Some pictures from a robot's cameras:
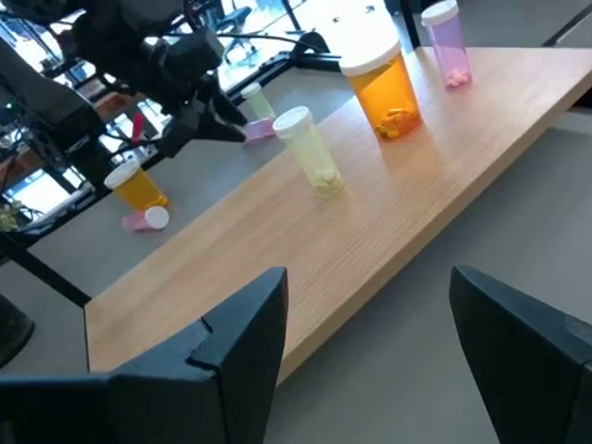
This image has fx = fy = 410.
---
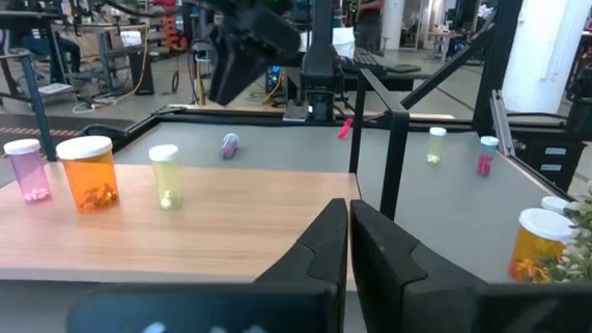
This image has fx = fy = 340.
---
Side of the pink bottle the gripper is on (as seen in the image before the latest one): left
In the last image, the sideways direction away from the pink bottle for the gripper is right.
